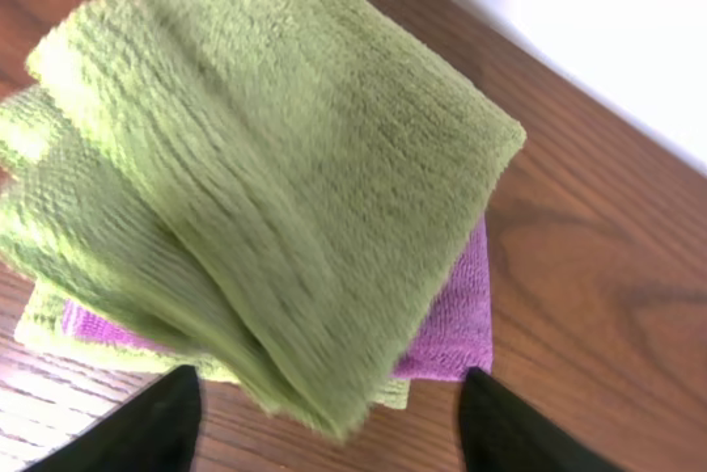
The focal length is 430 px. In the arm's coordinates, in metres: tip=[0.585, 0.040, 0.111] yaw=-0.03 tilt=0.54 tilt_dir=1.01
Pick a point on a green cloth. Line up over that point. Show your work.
Green cloth: pixel (248, 209)
Spot straight below the gripper: (299, 361)
Error right in the image ≈ -0.013 m
Error up in the image ≈ 0.042 m
Image right, in the arm's axes = (cos(yaw), sin(yaw)) = (cos(-0.03), sin(-0.03)) = (1.000, -0.030)
Image up, in the arm's axes = (-sin(yaw), cos(yaw)) = (0.030, 1.000)
Move = error right · image right + error up · image up = -0.013 · (1.000, -0.030) + 0.042 · (0.030, 1.000) = (-0.012, 0.042) m
Target = tip + move = (0.585, 0.040) + (-0.012, 0.042) = (0.573, 0.082) m
Length of the move = √((-0.012)² + 0.042²) = 0.044 m
Lined up to begin with (within 0.02 m)? 0.044 ≥ 0.02, so no
